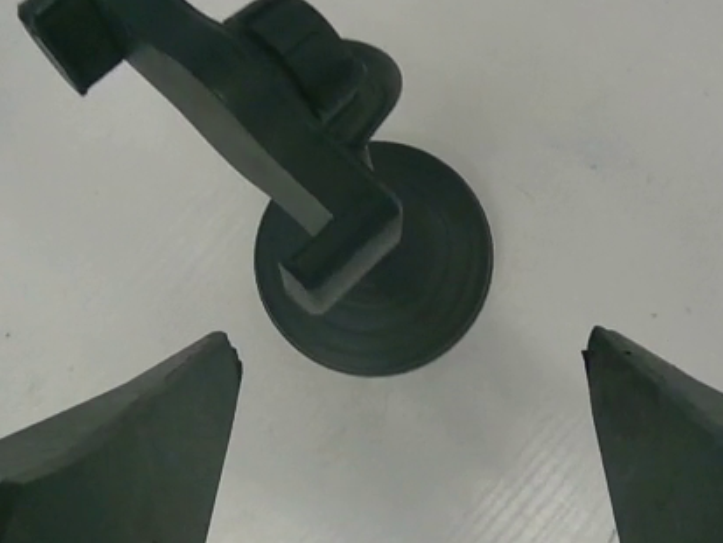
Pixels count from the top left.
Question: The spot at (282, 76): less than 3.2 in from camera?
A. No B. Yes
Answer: A. No

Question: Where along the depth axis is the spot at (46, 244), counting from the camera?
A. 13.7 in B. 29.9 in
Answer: A. 13.7 in

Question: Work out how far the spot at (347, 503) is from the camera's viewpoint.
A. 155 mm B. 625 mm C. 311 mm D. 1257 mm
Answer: C. 311 mm

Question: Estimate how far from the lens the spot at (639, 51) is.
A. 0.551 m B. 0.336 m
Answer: B. 0.336 m

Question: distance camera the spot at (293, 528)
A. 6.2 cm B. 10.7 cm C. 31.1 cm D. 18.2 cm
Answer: C. 31.1 cm

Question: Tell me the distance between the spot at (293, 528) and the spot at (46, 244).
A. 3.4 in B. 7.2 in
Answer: B. 7.2 in

